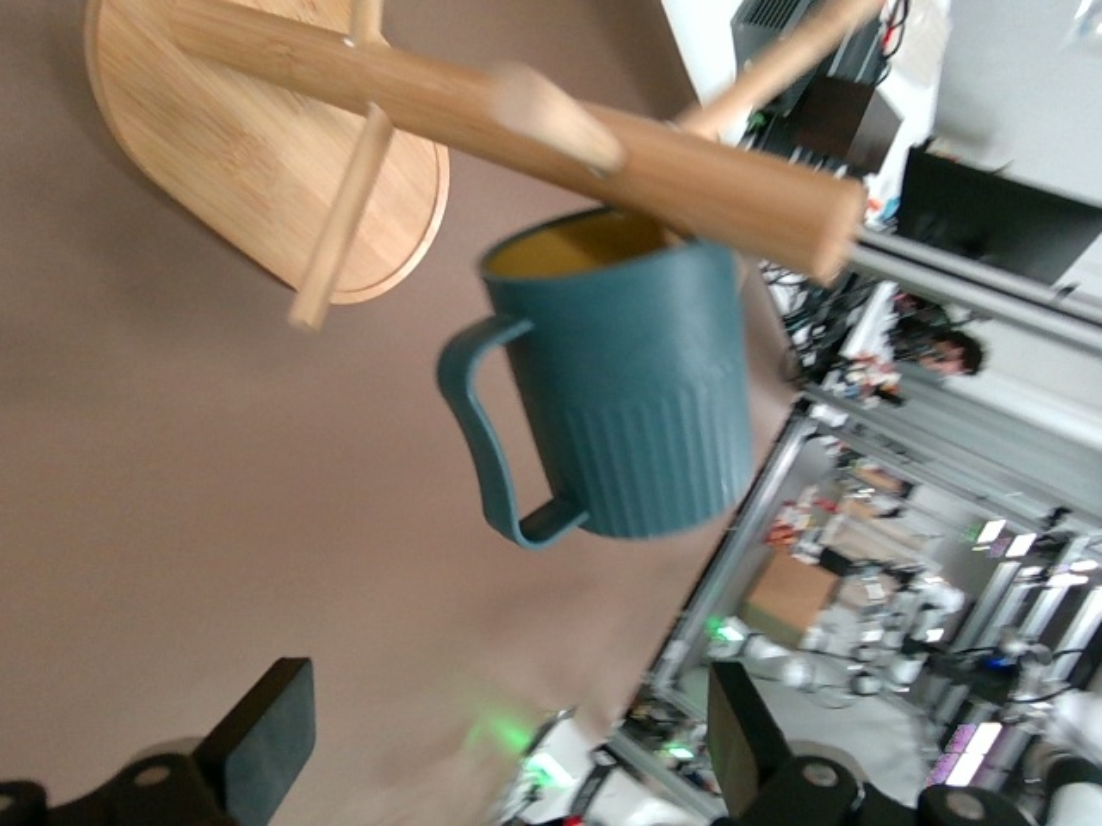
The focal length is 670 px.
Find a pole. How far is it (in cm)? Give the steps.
Pixel: (517, 123)
Edge pixels: (540, 142), (568, 95)
Apparent span = √((568 − 540)² + (142 − 95)²) = 55 px
Real span ≈ 1.2 cm
Distance = focal length × real span ÷ apparent span = 670 × 1.2 ÷ 55 = 14.6 cm
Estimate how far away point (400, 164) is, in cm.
39.7
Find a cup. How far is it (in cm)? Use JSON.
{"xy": [641, 401], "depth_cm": 19.4}
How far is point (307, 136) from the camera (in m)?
0.342
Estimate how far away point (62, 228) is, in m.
0.279
